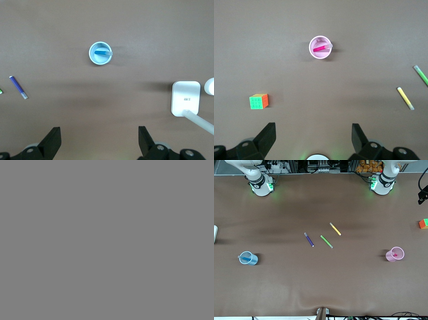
1. Camera-to-blue cup at pixel 93,58 range in centimeters?
55.1 centimeters
2. Along the viewing direction, how far away is the spot at 98,129 in centimeters?
66.5 centimeters
3. Any idea how far the spot at 159,40 is from the blue cup at pixel 93,58 in centimeters?
30.8 centimeters
